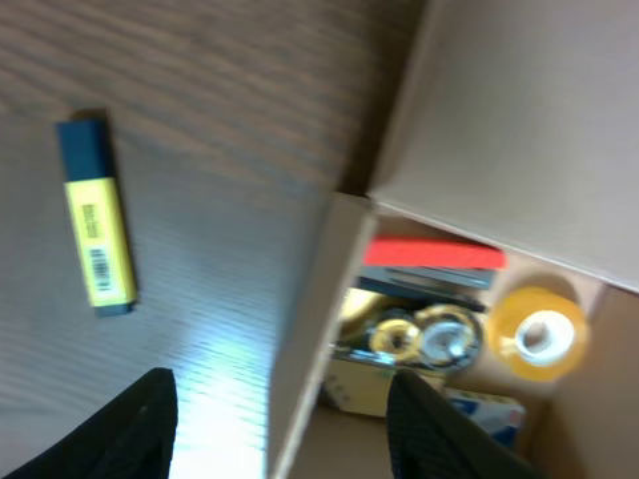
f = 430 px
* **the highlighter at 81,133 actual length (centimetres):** 11.3
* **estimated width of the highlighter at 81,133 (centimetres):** 2.7
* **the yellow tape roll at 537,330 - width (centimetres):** 5.8
